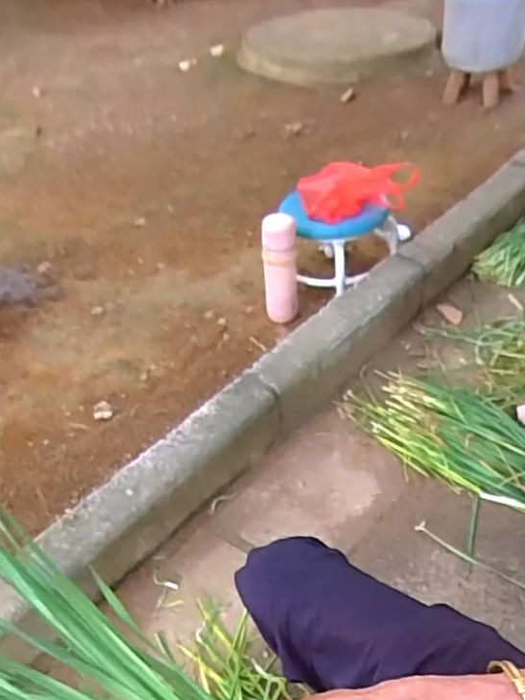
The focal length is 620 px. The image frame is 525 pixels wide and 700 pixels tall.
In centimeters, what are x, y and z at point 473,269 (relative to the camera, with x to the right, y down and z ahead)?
(56.5, -19.7, 172.4)

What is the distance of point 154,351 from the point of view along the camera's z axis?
1501mm

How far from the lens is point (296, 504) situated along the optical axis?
1.098 metres

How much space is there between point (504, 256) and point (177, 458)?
114.0 cm

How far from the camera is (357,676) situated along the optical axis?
0.472 m

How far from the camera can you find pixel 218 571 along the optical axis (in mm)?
985

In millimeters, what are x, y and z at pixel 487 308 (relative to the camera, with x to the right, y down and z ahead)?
(565, -92, 1590)

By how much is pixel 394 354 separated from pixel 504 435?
357mm

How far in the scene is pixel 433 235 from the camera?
1670mm

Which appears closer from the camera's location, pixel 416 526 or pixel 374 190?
pixel 416 526

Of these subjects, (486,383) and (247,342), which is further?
(247,342)

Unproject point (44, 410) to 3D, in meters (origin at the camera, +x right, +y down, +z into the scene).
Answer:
(-0.449, 0.136, 1.324)

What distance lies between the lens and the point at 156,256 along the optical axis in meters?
1.969

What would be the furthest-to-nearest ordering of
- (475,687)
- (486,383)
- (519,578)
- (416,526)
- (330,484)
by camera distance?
1. (486,383)
2. (330,484)
3. (416,526)
4. (519,578)
5. (475,687)

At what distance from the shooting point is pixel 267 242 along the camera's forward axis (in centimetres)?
147.7

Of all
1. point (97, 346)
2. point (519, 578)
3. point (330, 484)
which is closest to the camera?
point (519, 578)

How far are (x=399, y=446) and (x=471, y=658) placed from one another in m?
0.795

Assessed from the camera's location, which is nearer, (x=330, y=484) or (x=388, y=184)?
(x=330, y=484)

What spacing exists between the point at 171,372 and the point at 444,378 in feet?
1.989

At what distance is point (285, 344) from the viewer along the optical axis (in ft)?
4.235

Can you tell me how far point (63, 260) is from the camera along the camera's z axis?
1975 millimetres

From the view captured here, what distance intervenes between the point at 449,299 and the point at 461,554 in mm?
823

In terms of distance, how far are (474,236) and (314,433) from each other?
777 millimetres
